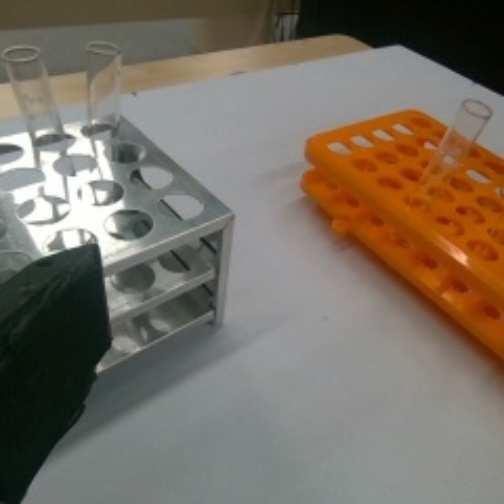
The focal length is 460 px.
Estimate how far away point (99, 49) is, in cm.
20.4
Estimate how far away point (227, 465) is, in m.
0.190
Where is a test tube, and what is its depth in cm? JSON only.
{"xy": [26, 68], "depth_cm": 18.4}
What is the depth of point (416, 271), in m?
0.265
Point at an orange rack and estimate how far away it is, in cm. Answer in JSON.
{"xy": [488, 274], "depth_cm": 23.0}
